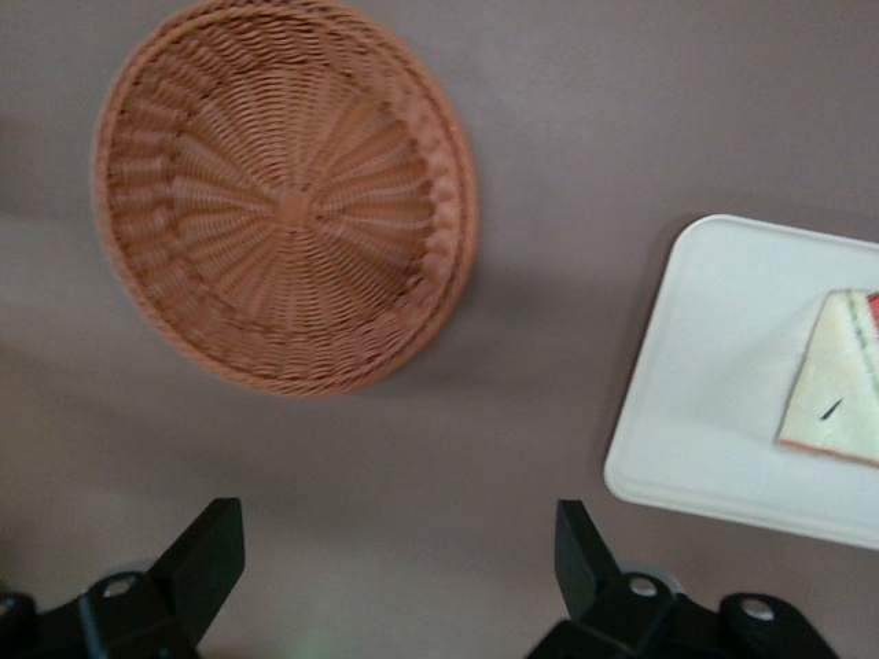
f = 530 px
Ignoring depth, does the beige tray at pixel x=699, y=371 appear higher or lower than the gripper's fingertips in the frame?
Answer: The beige tray at pixel x=699, y=371 is higher in the frame.
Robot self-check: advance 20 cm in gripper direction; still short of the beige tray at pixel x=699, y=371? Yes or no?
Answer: Yes.
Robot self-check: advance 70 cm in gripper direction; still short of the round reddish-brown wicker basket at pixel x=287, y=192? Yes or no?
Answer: No.
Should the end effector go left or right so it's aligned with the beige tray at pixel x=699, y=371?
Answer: right
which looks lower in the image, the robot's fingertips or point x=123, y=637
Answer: Point x=123, y=637 is lower in the image.
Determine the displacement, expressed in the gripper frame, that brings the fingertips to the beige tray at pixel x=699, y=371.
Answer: You'd move 235 mm right, 27 mm down and 293 mm forward.
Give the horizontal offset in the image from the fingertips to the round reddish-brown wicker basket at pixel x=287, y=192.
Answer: Something like 112 mm left.
